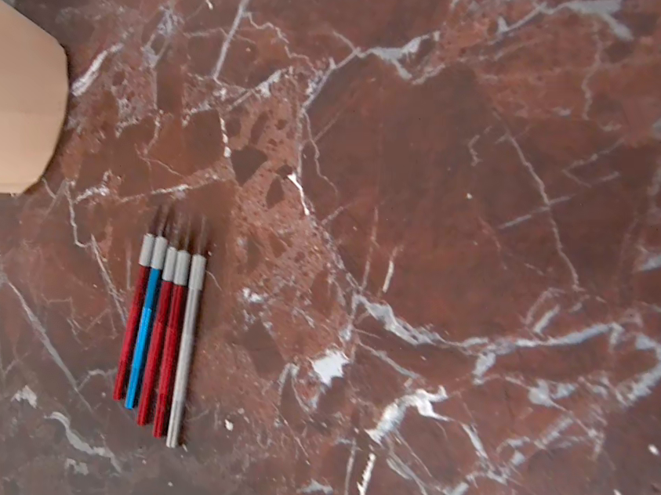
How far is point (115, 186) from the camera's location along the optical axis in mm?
412

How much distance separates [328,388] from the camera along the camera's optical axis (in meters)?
0.265

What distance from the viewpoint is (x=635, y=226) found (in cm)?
20.6

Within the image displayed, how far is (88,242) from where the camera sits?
0.424 m

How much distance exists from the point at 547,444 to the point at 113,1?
46.2cm

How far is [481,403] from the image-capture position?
224mm

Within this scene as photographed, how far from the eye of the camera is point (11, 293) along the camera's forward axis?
0.501 metres

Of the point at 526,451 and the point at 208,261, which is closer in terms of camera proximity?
the point at 526,451

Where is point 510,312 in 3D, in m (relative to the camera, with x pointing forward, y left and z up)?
(0.224, -0.069, -0.025)

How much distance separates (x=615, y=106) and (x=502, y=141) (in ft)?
0.131

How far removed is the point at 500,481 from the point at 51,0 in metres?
0.593

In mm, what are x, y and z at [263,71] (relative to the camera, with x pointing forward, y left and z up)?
(329, 44, 101)

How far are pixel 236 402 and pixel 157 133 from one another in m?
0.201

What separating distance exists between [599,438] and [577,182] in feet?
0.288

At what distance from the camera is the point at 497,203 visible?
0.234 meters

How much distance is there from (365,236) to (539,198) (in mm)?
79

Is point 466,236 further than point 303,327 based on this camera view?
No

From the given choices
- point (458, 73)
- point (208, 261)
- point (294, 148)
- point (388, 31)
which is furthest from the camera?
point (208, 261)

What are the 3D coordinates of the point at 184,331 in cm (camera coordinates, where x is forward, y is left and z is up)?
(32.5, 9.4, -5.0)

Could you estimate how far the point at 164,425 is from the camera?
1.079ft

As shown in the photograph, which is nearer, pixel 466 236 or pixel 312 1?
pixel 466 236

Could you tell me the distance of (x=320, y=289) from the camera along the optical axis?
0.278 m

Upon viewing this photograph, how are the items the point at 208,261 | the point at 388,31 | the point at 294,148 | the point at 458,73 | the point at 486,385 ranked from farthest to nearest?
the point at 208,261, the point at 294,148, the point at 388,31, the point at 458,73, the point at 486,385
